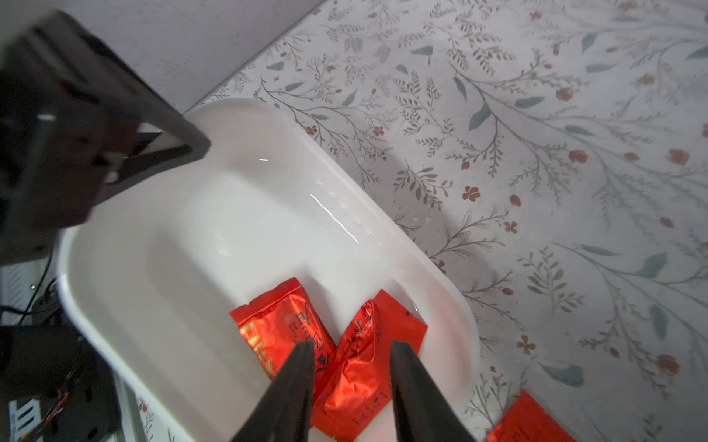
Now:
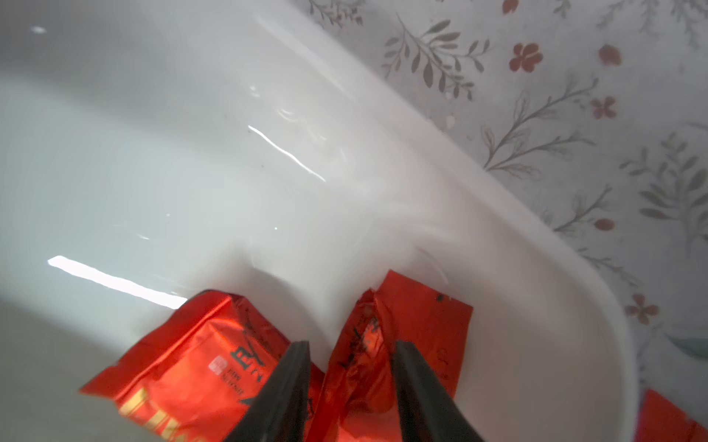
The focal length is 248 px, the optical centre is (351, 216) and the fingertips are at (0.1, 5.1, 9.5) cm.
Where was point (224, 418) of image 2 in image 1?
[285, 349]
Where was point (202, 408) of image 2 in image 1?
[276, 340]
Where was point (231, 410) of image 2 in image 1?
[289, 345]
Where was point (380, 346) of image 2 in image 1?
[371, 333]
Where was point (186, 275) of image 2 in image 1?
[274, 273]
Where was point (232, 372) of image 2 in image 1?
[294, 325]
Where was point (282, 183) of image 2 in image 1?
[329, 237]
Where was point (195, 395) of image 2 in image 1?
[275, 332]
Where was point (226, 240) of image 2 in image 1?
[298, 259]
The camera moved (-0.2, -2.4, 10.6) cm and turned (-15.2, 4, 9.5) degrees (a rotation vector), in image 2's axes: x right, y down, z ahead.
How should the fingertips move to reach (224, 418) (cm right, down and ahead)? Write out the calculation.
Match in image 1: (285, 349)
Lens distortion: small
With the camera's turn undone = (285, 349) rotated by (15.2, -4, -9.5) degrees = (290, 284)
Parallax in y = 284 - 418 = -134 px
Pixels from centre = 284 - 216 = 68 px
Depth = (focal length * move down - pixels from centre * move ahead) / parallax = (248 * (-2.4) - 68 * 10.6) / (-134) = (-595.2 - 720.8) / (-134) = -1316 / (-134) = 9.8 cm
Right of the camera: about -5.0 cm
Down from the camera: about 7.5 cm
From the fingertips = (right, down, depth) - fingertips = (-5.0, 7.5, 9.8) - (0.1, 5.1, 9.5) = (-5.1, 2.4, 0.3) cm
Is that point where the fingertips would close? no
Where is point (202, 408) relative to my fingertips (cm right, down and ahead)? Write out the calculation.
Match in image 1: (276, 340)
Lens distortion: small
With the camera's turn undone = (276, 340) rotated by (15.2, -4, -9.5) degrees = (280, 279)
Parallax in y = 279 - 408 = -129 px
Pixels from centre = 279 - 216 = 63 px
Depth = (focal length * move down - pixels from centre * move ahead) / parallax = (248 * (-2.4) - 63 * 10.6) / (-129) = (-595.2 - 667.8) / (-129) = -1263 / (-129) = 9.8 cm
Right of the camera: about -5.9 cm
Down from the camera: about 7.1 cm
From the fingertips = (right, down, depth) - fingertips = (-5.9, 7.1, 9.8) - (0.1, 5.1, 9.5) = (-6.0, 2.0, 0.3) cm
Is that point where the fingertips would close? no
